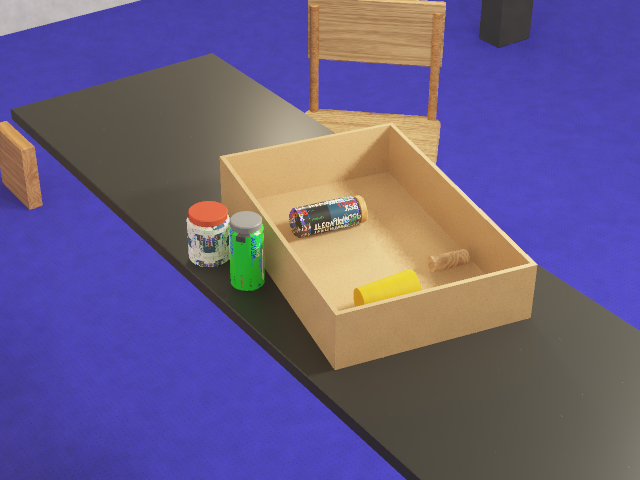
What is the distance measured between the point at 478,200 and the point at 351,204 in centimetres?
192.5

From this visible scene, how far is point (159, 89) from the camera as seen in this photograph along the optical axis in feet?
10.02

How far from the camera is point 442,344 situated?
2.19 meters

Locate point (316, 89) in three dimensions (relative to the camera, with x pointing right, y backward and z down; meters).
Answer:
(-0.011, -3.856, -0.479)

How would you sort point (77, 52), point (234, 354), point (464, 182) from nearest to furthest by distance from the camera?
point (234, 354), point (464, 182), point (77, 52)

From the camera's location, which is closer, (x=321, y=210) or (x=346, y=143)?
(x=321, y=210)

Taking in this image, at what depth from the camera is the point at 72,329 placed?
3.68 m

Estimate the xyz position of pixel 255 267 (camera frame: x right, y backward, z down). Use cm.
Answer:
(-12.2, -229.3, 5.2)

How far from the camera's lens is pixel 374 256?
2424 millimetres

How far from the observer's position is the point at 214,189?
2644 millimetres

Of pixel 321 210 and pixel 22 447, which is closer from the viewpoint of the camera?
pixel 321 210

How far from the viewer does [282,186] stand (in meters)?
2.62

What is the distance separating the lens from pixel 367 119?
3.86 metres

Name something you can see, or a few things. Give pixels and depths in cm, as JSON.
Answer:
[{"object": "cylinder", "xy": [448, 260], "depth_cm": 237.0}]

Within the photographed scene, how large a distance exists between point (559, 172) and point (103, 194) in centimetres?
232.6

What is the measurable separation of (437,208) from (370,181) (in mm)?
217

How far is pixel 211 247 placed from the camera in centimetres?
235.9

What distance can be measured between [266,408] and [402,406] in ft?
4.53
